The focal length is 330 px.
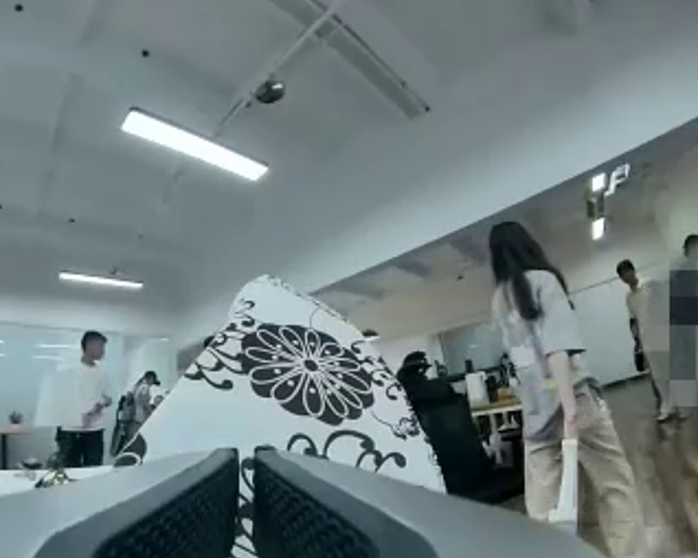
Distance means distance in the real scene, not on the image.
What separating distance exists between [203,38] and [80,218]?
317.4 centimetres

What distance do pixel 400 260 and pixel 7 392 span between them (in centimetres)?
548.3

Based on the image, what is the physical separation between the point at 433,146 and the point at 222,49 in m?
2.02

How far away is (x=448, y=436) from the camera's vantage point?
1.98 meters

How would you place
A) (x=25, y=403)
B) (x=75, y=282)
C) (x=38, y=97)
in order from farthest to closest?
1. (x=75, y=282)
2. (x=25, y=403)
3. (x=38, y=97)

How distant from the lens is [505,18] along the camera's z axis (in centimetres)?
237.3

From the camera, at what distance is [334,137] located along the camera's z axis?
11.415ft

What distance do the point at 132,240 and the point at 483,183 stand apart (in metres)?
4.75

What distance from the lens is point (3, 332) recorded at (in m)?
3.15

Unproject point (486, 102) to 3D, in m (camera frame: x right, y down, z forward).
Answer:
(1.268, -1.516, 2.802)

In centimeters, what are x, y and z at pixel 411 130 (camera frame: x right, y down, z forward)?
(66.2, -143.9, 322.9)

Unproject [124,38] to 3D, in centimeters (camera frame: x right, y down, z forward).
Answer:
(-155.9, -187.6, 179.1)

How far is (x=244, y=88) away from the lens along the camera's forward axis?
262.8 centimetres

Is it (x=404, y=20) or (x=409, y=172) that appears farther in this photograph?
(x=409, y=172)

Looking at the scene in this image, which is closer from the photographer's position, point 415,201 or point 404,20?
point 404,20

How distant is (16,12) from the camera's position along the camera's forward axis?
1175 millimetres

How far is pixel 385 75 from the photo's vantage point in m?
2.70

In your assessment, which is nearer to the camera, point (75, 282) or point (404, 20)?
point (404, 20)

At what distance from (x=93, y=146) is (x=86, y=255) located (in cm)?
269.4

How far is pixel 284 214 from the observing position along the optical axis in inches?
164.61

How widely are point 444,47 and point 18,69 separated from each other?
3575 millimetres

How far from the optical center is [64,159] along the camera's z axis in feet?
8.51

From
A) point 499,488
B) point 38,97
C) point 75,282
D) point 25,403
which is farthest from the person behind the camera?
point 75,282
